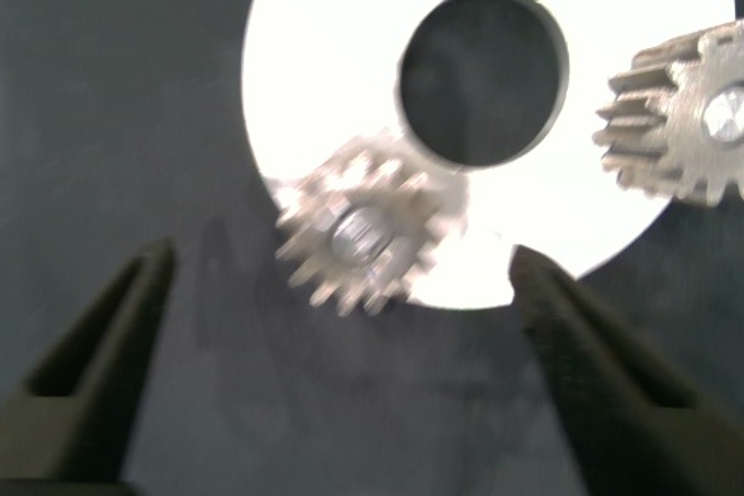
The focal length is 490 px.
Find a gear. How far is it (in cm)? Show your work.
Location: (356, 217)
Edges: (303, 181), (415, 279)
Span in pixels = sqrt((415 - 303)^2 + (279 - 181)^2) = 149 px
True span ≈ 3.8 cm
Depth = focal length * true span / span in pixels = 490 * 3.8 / 149 = 12.5 cm
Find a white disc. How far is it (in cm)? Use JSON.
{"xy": [544, 202], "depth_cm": 15.4}
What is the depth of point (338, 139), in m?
0.15
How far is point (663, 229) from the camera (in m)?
0.16
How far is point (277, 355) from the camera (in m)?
0.18
